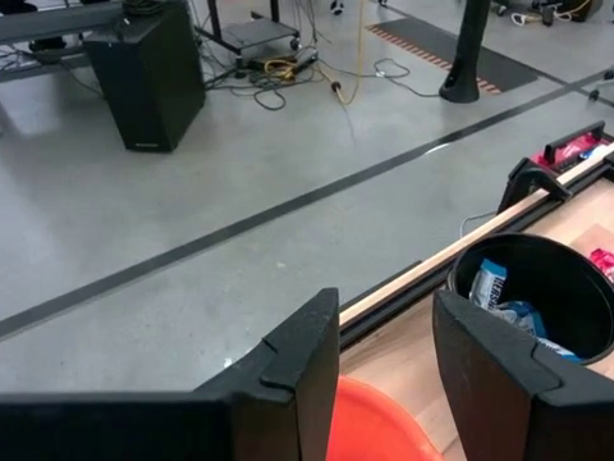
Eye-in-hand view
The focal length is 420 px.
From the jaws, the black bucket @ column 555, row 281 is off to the right as seen in the photo.
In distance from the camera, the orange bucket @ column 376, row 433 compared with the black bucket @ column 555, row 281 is closer.
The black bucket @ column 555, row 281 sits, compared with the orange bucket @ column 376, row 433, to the right in the photo.
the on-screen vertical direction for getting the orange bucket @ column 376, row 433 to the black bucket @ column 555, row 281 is up
